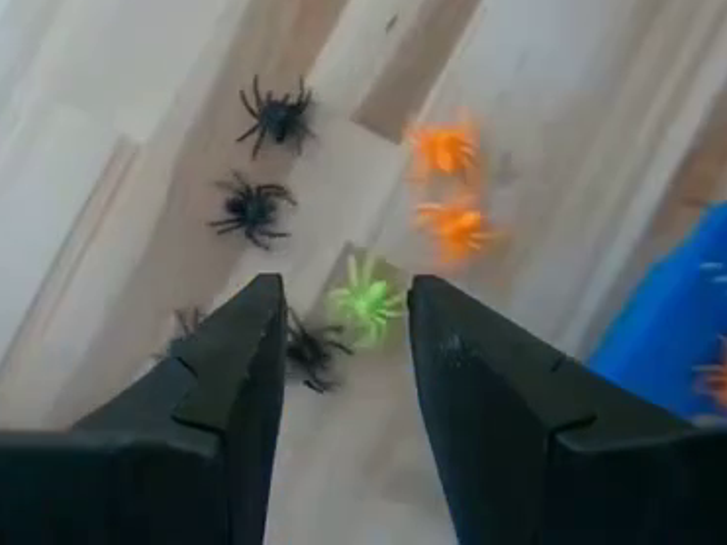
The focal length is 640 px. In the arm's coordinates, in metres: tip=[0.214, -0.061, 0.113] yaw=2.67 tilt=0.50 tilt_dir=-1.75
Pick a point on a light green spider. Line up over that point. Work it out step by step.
Light green spider: at (363, 302)
Going straight down, the gripper lands at: (379, 293)
Gap right in the picture ≈ -0.006 m
Gap up in the picture ≈ -0.004 m
Picture right, in the arm's axes = (cos(yaw), sin(yaw)) = (cos(2.67), sin(2.67)) = (-0.891, 0.454)
Picture up, in the arm's axes = (-sin(yaw), cos(yaw)) = (-0.454, -0.891)
Move = gap right · picture right + gap up · picture up = -0.006 · (-0.891, 0.454) + (-0.004) · (-0.454, -0.891) = (0.007, 0.001) m
Goal = tip + move = (0.214, -0.061) + (0.007, 0.001) = (0.221, -0.060) m
Length of the move = √(0.007² + 0.001²) = 0.007 m
Lined up before moving (within 0.02 m)? 0.007 < 0.02, so yes
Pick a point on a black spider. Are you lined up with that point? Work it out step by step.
Black spider: at (249, 204)
Going straight down, the gripper lands at: (379, 293)
Gap right in the picture ≈ -0.049 m
Gap up in the picture ≈ 0.033 m
Picture right, in the arm's axes = (cos(yaw), sin(yaw)) = (cos(2.67), sin(2.67)) = (-0.891, 0.454)
Picture up, in the arm's axes = (-sin(yaw), cos(yaw)) = (-0.454, -0.891)
Move = gap right · picture right + gap up · picture up = -0.049 · (-0.891, 0.454) + 0.033 · (-0.454, -0.891) = (0.029, -0.052) m
Goal = tip + move = (0.214, -0.061) + (0.029, -0.052) = (0.243, -0.113) m
Length of the move = √(0.029² + (-0.052)²) = 0.060 m
Lined up (within 0.02 m)? 0.060 ≥ 0.02, so no
